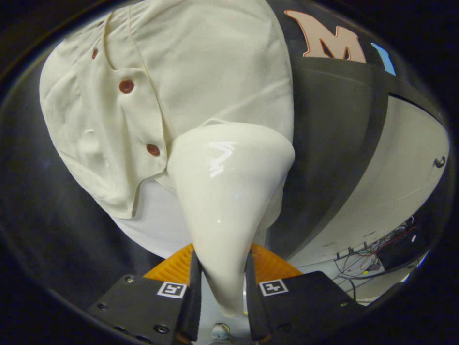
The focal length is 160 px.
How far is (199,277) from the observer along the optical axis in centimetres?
8.1

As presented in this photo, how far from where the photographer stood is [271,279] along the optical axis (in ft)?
0.23

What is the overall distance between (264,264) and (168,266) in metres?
0.07

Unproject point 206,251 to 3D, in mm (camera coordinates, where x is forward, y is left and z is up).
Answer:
(97, 16, -64)

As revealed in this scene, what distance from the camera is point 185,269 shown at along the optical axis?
0.09 m

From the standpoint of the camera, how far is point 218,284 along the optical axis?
0.301 feet

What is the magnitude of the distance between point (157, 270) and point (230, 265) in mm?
53

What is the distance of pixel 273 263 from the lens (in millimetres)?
90

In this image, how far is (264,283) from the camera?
0.06 metres

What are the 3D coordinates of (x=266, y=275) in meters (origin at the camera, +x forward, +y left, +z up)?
(0.076, -0.024, -0.075)

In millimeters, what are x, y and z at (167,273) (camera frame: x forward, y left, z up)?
(76, 41, -77)

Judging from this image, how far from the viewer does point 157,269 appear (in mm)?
79

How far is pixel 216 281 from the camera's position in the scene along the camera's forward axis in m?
0.09

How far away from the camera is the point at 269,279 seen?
71 millimetres
